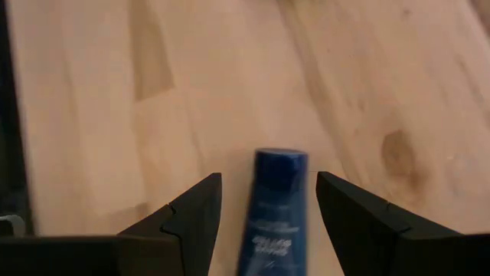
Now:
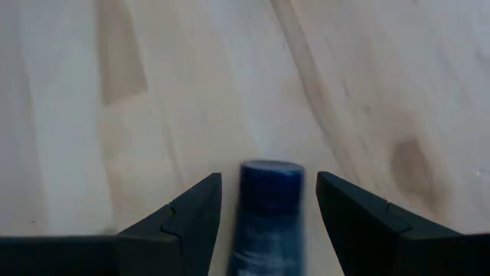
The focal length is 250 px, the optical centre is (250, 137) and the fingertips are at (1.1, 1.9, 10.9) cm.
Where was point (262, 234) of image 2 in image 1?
[272, 205]
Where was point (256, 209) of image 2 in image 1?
[267, 185]
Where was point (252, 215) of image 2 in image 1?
[265, 190]
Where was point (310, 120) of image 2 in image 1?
[313, 115]
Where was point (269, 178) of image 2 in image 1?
[278, 161]
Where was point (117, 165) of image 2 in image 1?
[149, 153]
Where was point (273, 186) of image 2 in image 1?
[282, 167]
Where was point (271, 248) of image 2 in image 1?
[280, 217]
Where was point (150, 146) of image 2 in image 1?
[177, 137]
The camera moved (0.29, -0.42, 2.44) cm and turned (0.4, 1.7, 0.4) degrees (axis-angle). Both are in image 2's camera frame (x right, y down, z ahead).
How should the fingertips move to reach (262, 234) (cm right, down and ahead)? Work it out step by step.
Match in image 1: (272, 205)
Lens distortion: small
Corrected for the turn = (272, 205) rotated by (-0.4, -1.7, -0.4) degrees = (265, 207)
Disparity in y = 207 - 234 = -27 px
Pixels from centre = 207 - 137 = 70 px
Depth = (focal length * move down - pixels from centre * move ahead) / disparity = (250 * (-0.42) - 70 * 2.44) / (-27) = (-105 - 170.8) / (-27) = -275.8 / (-27) = 10.2 cm
Right of the camera = (x - centre x) * depth / focal length = (262 - 250) * 10.2 / 250 = 0.5 cm
Down from the camera = (y - centre y) * depth / focal length = (234 - 137) * 10.2 / 250 = 4.0 cm
From the fingertips = (right, down, depth) - fingertips = (0.5, 4.0, 10.2) - (1.1, 1.9, 10.9) = (-0.6, 2.1, -0.7) cm
Between the fingers? maybe
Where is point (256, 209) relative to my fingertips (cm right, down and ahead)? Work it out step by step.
Match in image 1: (267, 185)
Lens distortion: small
Corrected for the turn = (267, 185) rotated by (-0.4, -1.7, -0.4) degrees = (260, 187)
Disparity in y = 187 - 209 = -22 px
Pixels from centre = 187 - 137 = 50 px
Depth = (focal length * move down - pixels from centre * move ahead) / disparity = (250 * (-0.42) - 50 * 2.44) / (-22) = (-105 - 122) / (-22) = -227 / (-22) = 10.3 cm
Right of the camera = (x - centre x) * depth / focal length = (256 - 250) * 10.3 / 250 = 0.2 cm
Down from the camera = (y - centre y) * depth / focal length = (209 - 137) * 10.3 / 250 = 3.0 cm
From the fingertips = (right, down, depth) - fingertips = (0.2, 3.0, 10.3) - (1.1, 1.9, 10.9) = (-0.9, 1.1, -0.6) cm
Between the fingers? yes
